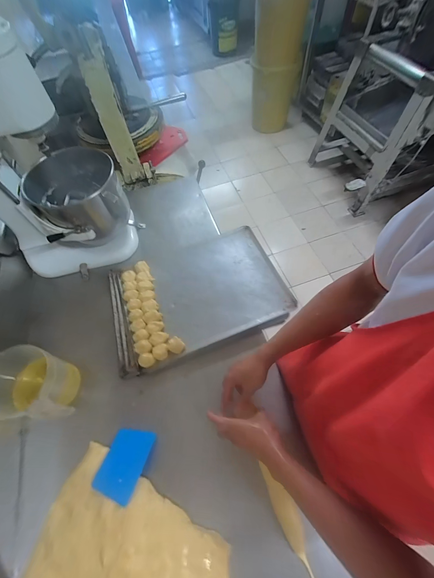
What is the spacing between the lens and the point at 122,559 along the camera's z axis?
411 millimetres

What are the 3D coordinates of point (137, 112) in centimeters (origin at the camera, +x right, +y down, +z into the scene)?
(-34.0, -75.8, 98.6)

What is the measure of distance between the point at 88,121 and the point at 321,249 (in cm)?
156.5

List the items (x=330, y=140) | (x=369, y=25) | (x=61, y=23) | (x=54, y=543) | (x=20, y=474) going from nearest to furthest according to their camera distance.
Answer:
(x=54, y=543) < (x=20, y=474) < (x=61, y=23) < (x=369, y=25) < (x=330, y=140)

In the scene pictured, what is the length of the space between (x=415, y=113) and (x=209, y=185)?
4.952ft

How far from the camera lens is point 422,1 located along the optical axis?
46.98 inches

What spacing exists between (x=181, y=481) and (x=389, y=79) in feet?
7.88

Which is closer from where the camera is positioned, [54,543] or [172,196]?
[54,543]

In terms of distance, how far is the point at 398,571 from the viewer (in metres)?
0.27

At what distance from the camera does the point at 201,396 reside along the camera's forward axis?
58.9cm

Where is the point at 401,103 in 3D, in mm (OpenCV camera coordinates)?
(1181, -1194, 1461)

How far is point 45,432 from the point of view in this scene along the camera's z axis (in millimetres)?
582

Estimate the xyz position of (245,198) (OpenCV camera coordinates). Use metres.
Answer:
(0.250, -0.789, 2.001)

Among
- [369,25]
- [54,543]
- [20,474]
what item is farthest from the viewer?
[369,25]

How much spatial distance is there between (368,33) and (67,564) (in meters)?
2.44

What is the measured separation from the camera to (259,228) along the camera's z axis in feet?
6.03

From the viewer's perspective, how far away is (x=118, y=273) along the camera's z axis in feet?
2.41

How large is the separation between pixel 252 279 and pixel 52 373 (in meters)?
0.56

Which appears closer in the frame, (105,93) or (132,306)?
(132,306)

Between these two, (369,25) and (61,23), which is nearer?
(61,23)

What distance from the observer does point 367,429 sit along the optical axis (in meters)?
0.23

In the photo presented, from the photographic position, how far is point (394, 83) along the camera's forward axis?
152.6 centimetres

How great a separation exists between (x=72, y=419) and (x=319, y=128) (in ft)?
8.94
